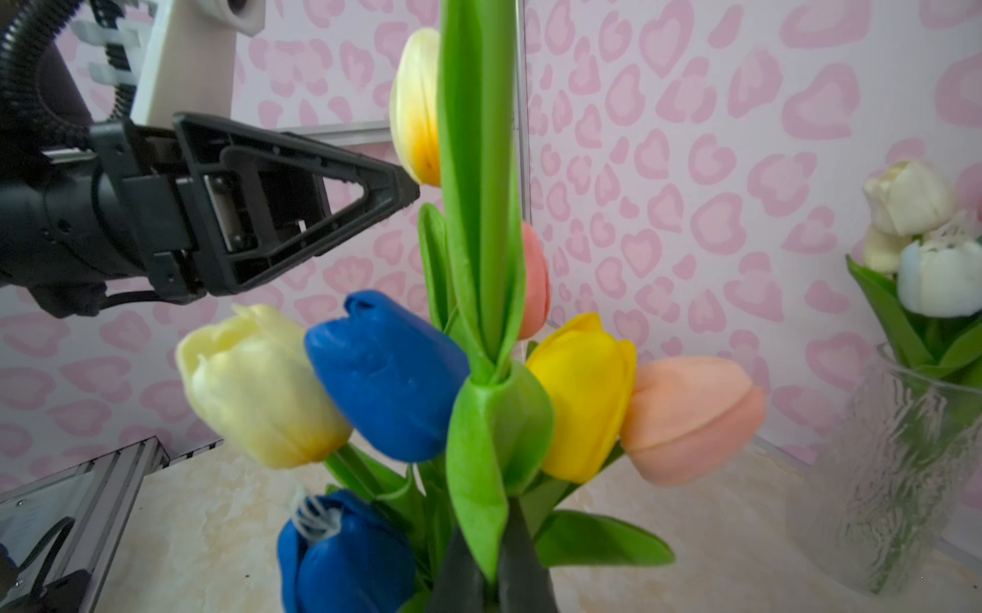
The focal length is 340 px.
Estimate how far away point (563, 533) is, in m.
0.12
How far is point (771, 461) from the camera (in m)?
0.41
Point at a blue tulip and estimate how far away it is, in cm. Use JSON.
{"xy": [390, 367], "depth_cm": 7.8}
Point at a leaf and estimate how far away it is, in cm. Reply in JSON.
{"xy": [581, 539], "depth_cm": 11.2}
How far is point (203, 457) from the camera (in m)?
0.51
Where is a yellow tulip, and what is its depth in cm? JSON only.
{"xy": [253, 390], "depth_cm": 7.9}
